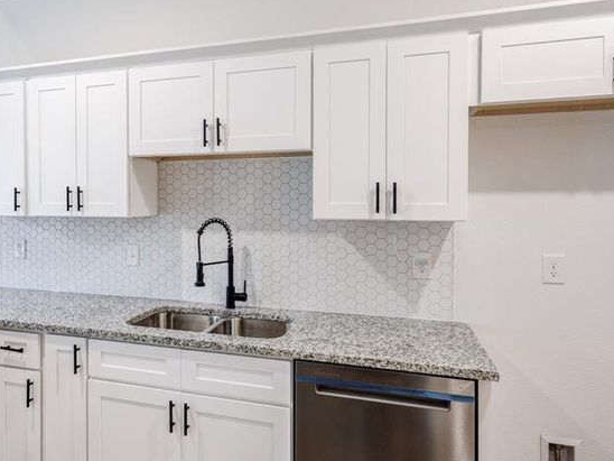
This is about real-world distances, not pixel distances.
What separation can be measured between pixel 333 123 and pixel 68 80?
4.58 feet

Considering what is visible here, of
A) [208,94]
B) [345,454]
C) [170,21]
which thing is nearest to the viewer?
[345,454]

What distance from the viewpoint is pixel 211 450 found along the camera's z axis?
197 centimetres

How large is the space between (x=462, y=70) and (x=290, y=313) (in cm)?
132

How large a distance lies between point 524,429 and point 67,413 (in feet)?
6.71

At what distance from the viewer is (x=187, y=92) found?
2.21 metres

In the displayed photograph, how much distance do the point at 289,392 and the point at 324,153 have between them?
0.98 m

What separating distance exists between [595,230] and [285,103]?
1422 millimetres

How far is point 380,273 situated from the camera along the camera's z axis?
94.8 inches

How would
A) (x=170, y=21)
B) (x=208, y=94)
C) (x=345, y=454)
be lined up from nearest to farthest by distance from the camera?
(x=345, y=454), (x=208, y=94), (x=170, y=21)

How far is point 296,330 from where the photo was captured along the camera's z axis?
214cm

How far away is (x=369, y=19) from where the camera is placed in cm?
238

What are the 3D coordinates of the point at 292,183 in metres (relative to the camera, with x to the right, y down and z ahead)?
(-0.08, -0.24, 2.46)

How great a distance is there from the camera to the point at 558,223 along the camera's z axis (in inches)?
90.8

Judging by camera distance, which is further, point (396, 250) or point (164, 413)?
point (396, 250)

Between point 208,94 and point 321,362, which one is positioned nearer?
point 321,362

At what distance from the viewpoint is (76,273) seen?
107 inches

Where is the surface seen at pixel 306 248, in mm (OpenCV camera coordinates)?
(-15, 86, 2464)

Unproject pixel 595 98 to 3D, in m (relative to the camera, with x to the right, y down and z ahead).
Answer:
(1.04, -0.49, 1.96)

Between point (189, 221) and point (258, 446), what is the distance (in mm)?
1190

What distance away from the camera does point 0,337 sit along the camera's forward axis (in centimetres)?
215

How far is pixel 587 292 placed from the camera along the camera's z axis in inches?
91.0
